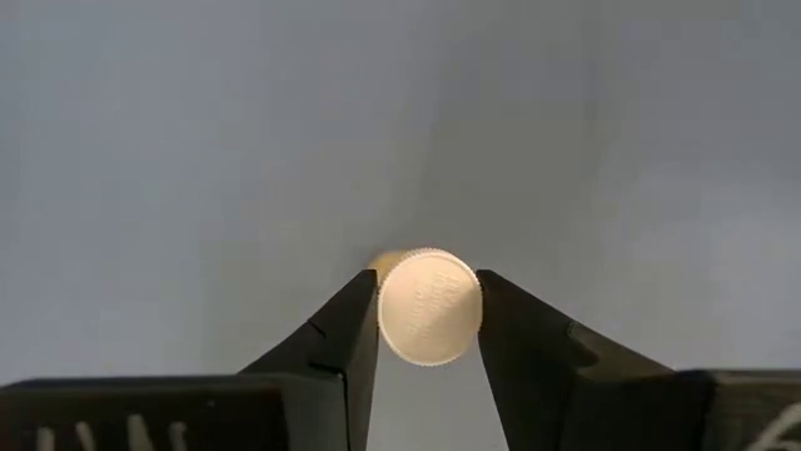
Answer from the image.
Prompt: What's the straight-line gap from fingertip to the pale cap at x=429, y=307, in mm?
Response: My estimate: 16 mm.

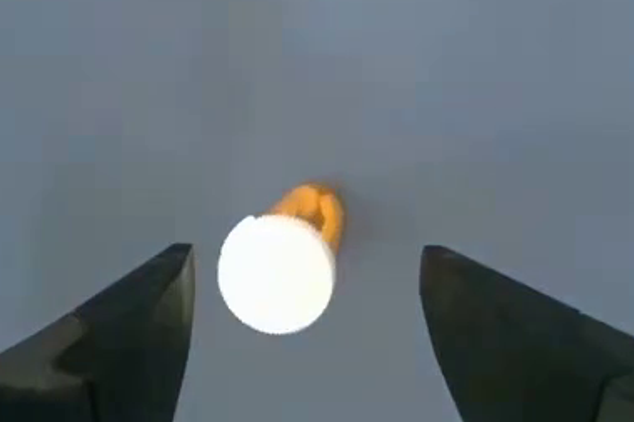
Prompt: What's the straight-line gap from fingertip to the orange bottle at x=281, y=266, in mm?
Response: My estimate: 9 mm.

